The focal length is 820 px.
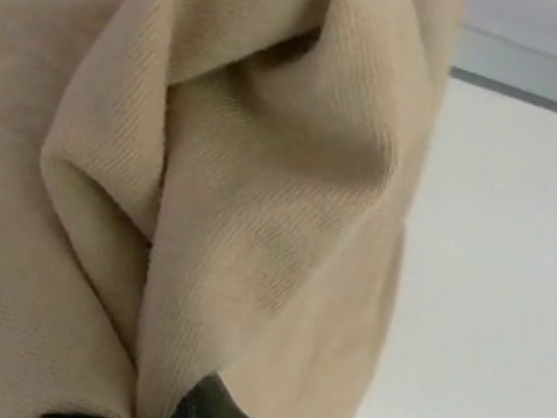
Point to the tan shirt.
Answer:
(239, 145)

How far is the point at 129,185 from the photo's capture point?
121mm

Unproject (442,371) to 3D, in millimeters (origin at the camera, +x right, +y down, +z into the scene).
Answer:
(74, 75, 384)

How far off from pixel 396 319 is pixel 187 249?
0.27m

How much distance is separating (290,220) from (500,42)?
1.057ft

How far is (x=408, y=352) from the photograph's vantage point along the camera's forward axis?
1.242 feet

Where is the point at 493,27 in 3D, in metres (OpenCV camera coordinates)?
(0.101, -0.086, 0.411)

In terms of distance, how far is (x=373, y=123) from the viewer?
5.10 inches

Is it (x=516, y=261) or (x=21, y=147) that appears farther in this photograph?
(x=516, y=261)

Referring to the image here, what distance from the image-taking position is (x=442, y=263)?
1.276 ft

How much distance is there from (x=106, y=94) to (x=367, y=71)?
0.04 metres

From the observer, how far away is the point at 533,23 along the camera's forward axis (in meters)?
0.40

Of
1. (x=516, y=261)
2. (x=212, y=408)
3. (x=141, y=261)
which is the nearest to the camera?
(x=212, y=408)

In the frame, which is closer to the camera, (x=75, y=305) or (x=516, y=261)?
(x=75, y=305)

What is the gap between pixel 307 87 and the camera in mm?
131

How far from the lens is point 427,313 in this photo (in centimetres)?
38.4

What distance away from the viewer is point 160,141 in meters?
0.12

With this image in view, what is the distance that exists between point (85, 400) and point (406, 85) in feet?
0.24
